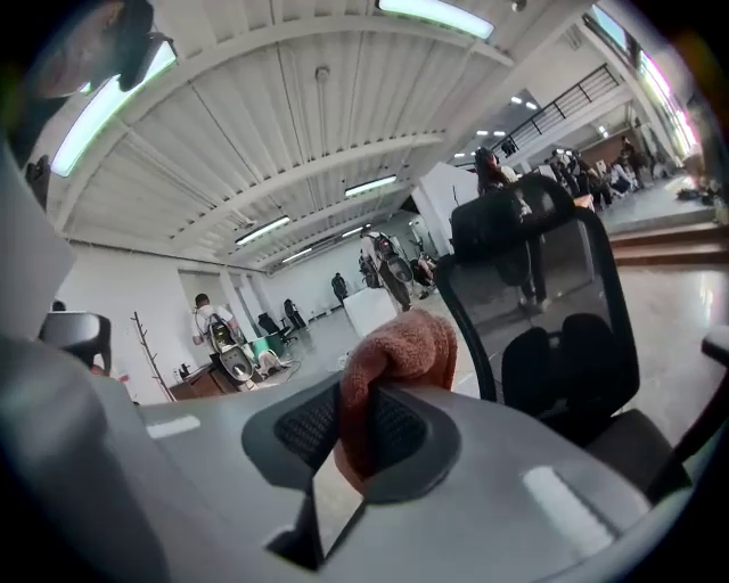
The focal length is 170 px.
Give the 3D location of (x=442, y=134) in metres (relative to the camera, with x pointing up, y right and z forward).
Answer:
(3.109, 1.680, 2.614)

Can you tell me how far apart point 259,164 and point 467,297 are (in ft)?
9.255

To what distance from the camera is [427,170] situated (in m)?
3.646

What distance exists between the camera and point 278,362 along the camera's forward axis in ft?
9.957

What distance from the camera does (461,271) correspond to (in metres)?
0.441

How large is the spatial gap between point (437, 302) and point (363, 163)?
9.850 feet

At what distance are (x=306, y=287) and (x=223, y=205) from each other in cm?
361.5

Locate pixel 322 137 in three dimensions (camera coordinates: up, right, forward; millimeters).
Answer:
(2110, -520, 1932)

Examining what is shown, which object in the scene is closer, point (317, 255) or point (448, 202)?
point (448, 202)

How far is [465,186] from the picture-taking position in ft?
13.423

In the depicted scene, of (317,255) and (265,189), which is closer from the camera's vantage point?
(265,189)

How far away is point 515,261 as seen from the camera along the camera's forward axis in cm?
36.2

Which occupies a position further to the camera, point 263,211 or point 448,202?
point 448,202

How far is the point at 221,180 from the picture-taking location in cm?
174.5

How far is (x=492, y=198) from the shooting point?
384 mm

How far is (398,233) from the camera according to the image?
5.661 meters

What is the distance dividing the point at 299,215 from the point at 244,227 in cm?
136.0

